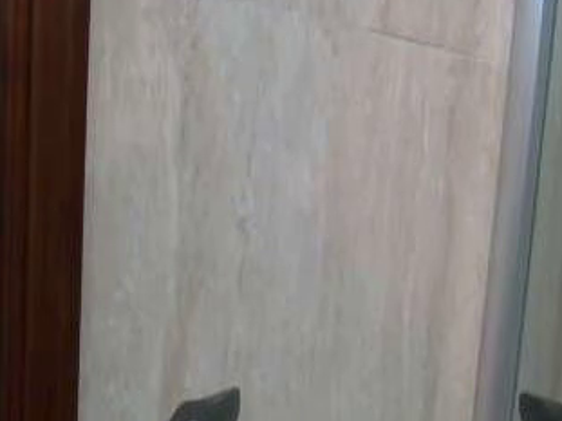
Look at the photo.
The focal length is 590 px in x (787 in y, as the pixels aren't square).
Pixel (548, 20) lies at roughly 28 in from the camera.
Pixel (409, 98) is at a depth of 26 in.
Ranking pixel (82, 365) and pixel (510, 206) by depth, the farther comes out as pixel (510, 206).
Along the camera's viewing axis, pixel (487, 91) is 28 in out.
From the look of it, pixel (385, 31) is 25 in from the camera.
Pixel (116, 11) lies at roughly 20 in from the camera.
